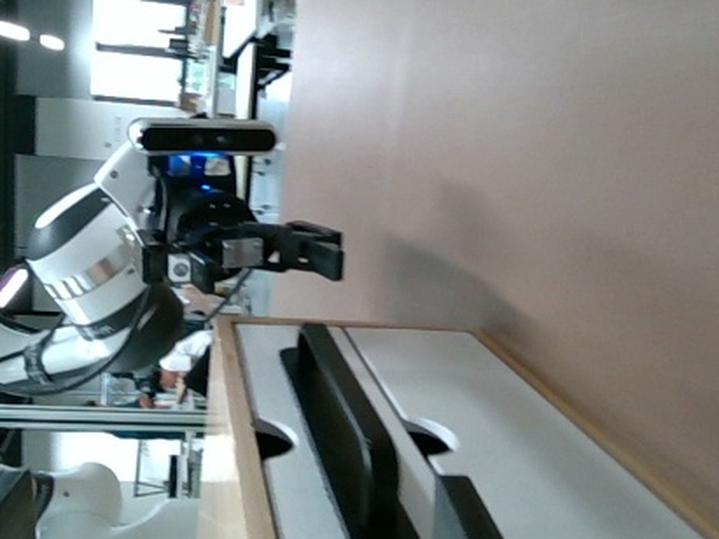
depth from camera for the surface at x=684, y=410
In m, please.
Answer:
Approximately 0.337 m.
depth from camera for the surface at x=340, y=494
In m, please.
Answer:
Approximately 0.286 m.
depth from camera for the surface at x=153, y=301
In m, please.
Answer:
Approximately 0.608 m.
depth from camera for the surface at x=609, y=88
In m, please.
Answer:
Approximately 0.399 m.
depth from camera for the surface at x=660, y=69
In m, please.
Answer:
Approximately 0.359 m.
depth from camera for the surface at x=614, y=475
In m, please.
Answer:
Approximately 0.347 m.
